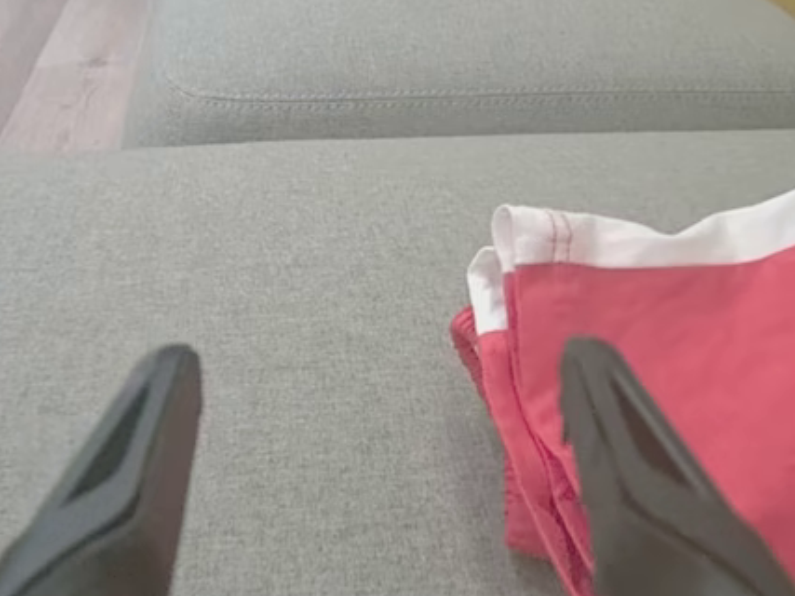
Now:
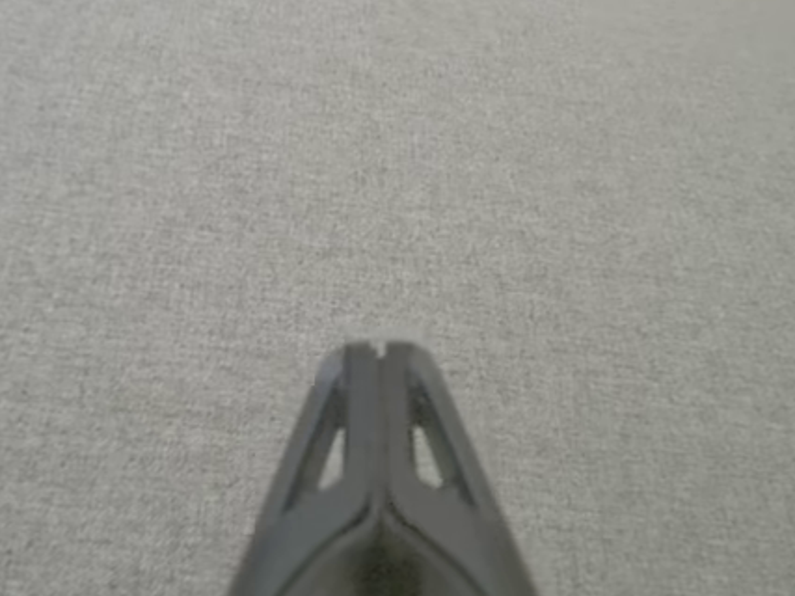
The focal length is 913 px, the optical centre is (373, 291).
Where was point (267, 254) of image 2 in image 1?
[288, 547]
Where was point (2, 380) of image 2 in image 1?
out of view
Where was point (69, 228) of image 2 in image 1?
hidden
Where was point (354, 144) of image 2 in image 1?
[357, 413]
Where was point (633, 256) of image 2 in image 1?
hidden
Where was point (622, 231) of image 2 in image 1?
hidden
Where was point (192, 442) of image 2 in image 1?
out of view
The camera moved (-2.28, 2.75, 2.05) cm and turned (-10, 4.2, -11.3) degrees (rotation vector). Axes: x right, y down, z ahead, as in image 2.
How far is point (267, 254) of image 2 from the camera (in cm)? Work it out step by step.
In image 1: (288, 547)
Lens distortion: small
With the camera's turn undone = (288, 547) rotated by (10, -4.2, 11.3) degrees = (192, 357)
Parallax in y = 357 - 254 = 103 px
Pixels from centre = 357 - 291 = 66 px
Depth = (focal length * move down - pixels from centre * move ahead) / parallax = (913 * 2.75 - 66 * 2.05) / 103 = (2510.75 - 135.3) / 103 = 2375.45 / 103 = 23.1 cm
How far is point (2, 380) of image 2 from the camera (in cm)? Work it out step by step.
In image 1: out of view, so can't triangulate
Depth by eye: about 18.9 cm
